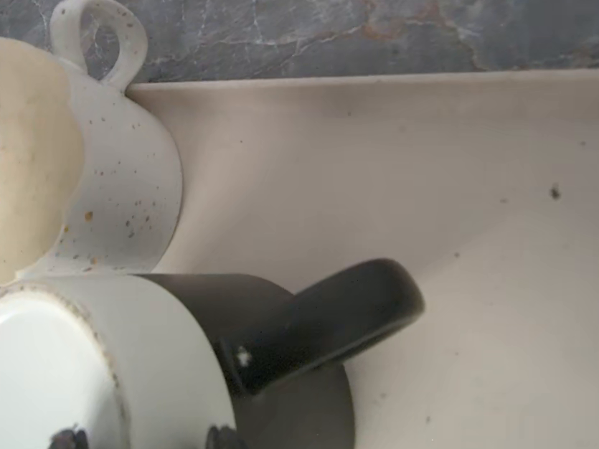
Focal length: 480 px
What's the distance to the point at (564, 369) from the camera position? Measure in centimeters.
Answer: 15.9 centimeters
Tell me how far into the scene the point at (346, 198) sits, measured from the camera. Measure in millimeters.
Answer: 184 millimeters
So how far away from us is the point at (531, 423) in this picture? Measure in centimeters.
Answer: 16.0 centimeters
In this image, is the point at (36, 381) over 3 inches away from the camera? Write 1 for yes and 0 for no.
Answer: 1
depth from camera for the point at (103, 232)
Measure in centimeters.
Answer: 16.7 centimeters
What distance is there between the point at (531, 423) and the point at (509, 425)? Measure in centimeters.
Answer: 0.5 centimeters
